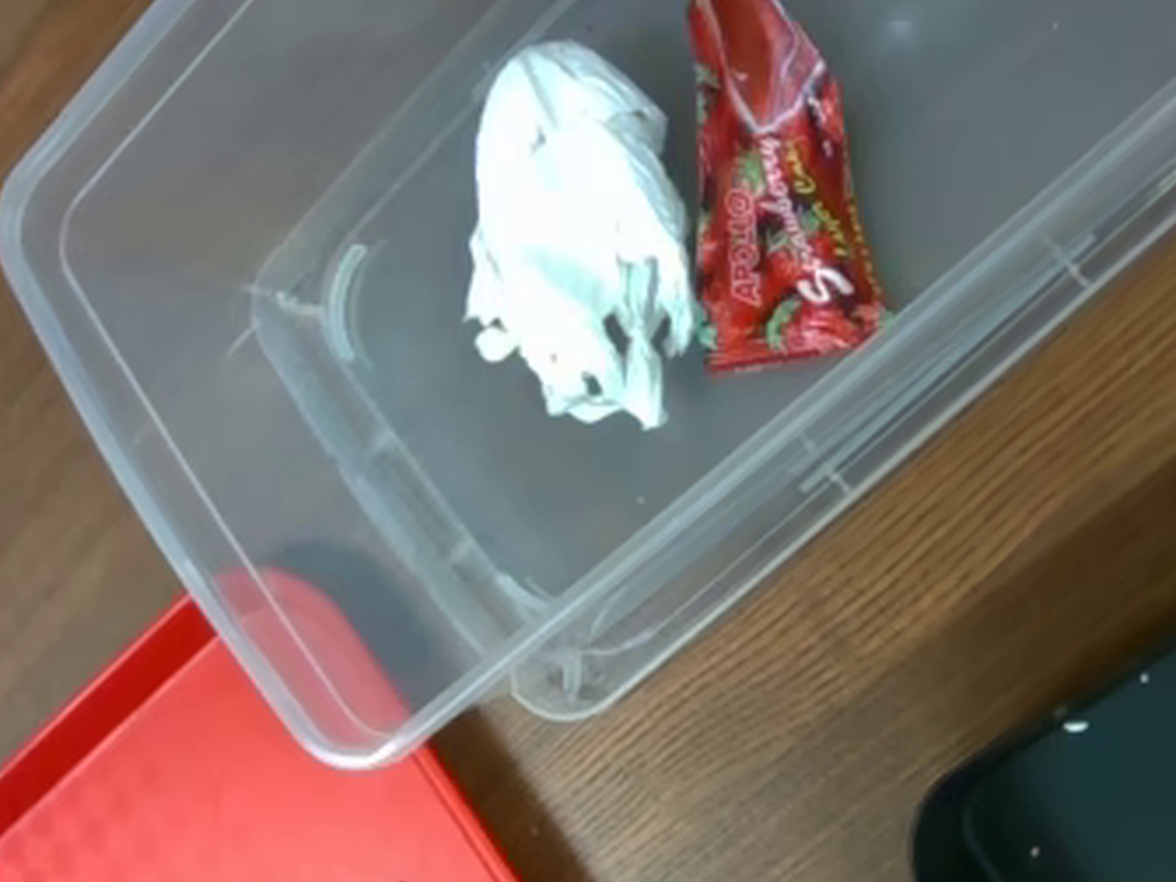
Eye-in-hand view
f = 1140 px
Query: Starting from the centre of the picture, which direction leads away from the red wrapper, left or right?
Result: left
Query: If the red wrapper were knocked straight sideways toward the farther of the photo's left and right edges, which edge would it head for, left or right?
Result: left
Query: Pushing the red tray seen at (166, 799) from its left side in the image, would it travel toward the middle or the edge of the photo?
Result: the middle
